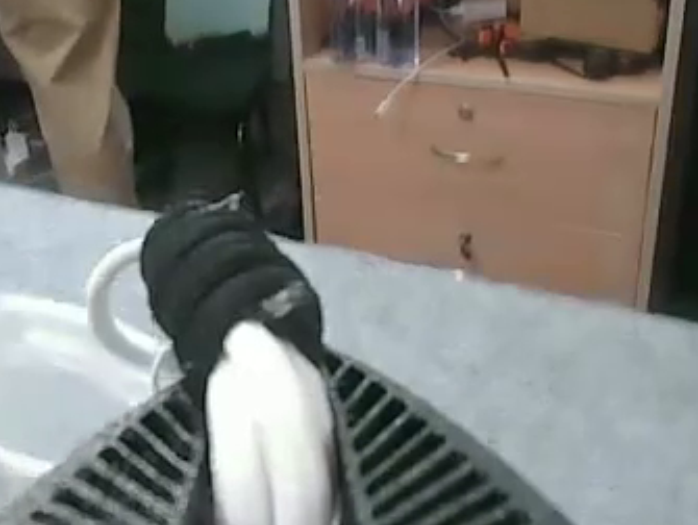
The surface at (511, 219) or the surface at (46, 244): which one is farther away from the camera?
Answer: I'd go with the surface at (511, 219).
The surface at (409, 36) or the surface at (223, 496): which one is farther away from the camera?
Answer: I'd go with the surface at (409, 36).
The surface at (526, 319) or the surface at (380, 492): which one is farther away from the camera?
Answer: I'd go with the surface at (526, 319).
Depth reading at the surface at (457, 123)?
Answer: Approximately 55.3 inches.
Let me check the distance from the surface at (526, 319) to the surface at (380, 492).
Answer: Roughly 17.8 inches in a straight line.
